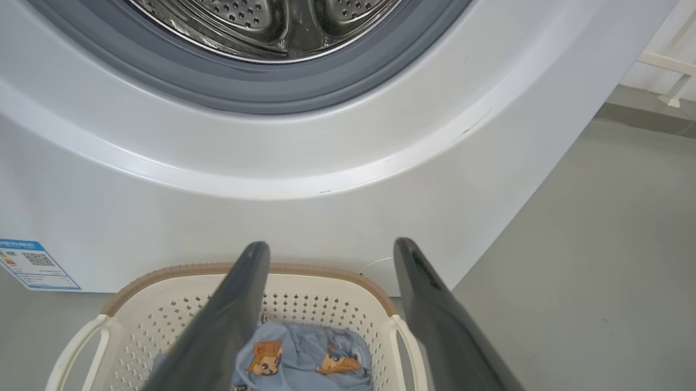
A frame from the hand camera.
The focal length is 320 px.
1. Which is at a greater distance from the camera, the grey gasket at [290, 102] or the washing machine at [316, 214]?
The washing machine.
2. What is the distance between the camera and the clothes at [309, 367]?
34.4 centimeters.
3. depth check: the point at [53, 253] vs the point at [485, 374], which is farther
The point at [53, 253].
